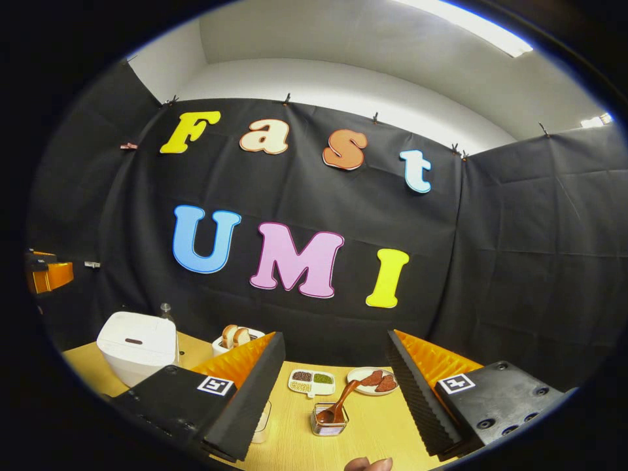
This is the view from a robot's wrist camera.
How far is the bread container @ (233, 339) from where the picture was taken, in metres? No need to be exact.
Answer: Approx. 0.54 m
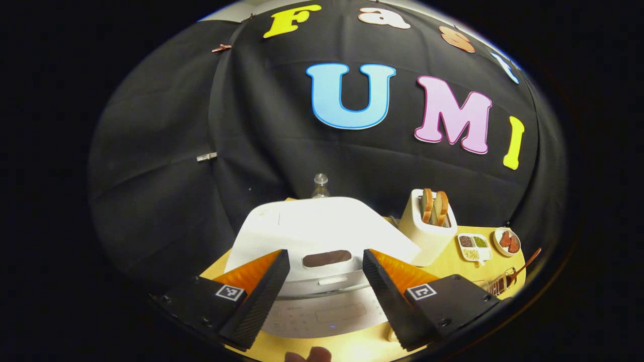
How far is the surface at (363, 88) from where the picture was taken, in metres? No need to be exact.
Answer: Approx. 0.47 m
